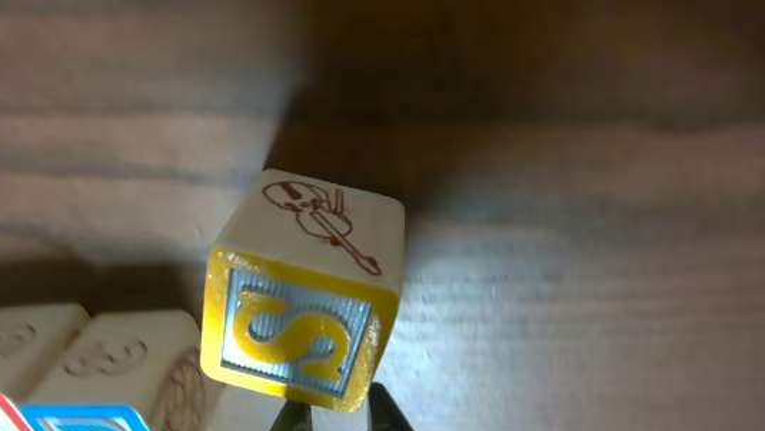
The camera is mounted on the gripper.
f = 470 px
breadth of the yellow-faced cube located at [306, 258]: 31 mm
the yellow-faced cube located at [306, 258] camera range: 75 mm
